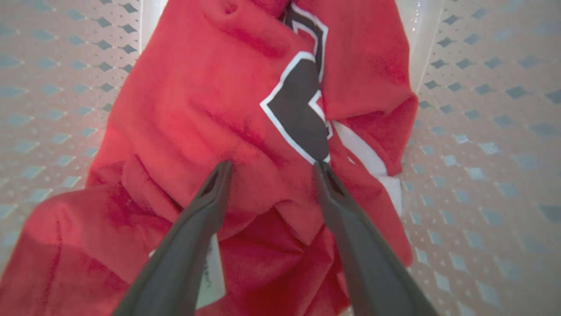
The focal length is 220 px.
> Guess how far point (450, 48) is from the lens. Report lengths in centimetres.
10.5 cm
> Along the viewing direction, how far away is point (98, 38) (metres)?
0.125 m
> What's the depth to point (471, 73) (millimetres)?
94 mm
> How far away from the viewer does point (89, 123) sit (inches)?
5.1 in
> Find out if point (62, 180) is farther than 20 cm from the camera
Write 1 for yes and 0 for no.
0
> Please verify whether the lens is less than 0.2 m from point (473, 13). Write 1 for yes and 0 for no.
1
